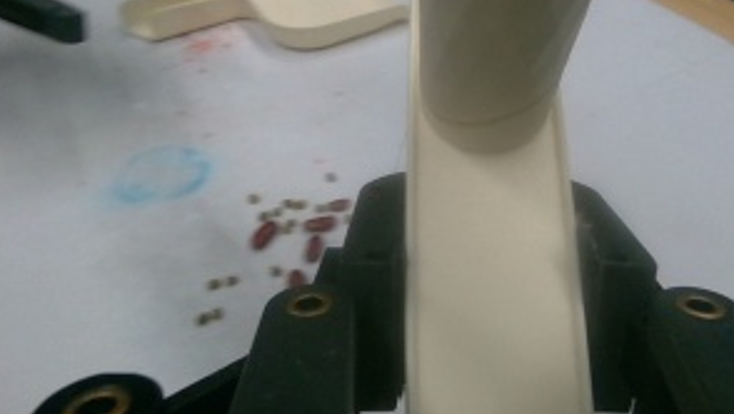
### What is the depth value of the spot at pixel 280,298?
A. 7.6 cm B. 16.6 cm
A.

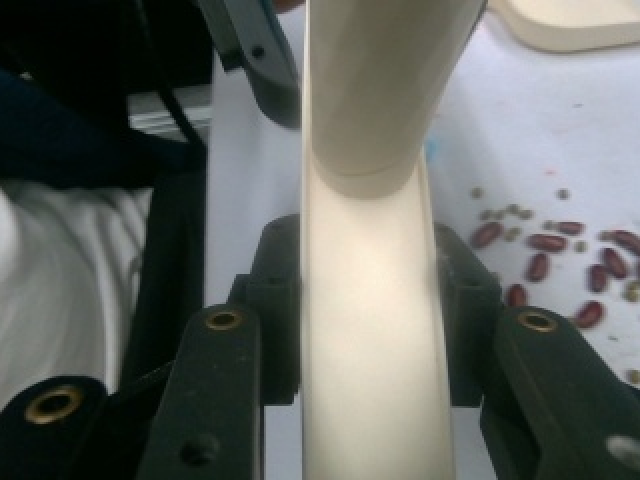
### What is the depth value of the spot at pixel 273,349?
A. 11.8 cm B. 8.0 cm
B.

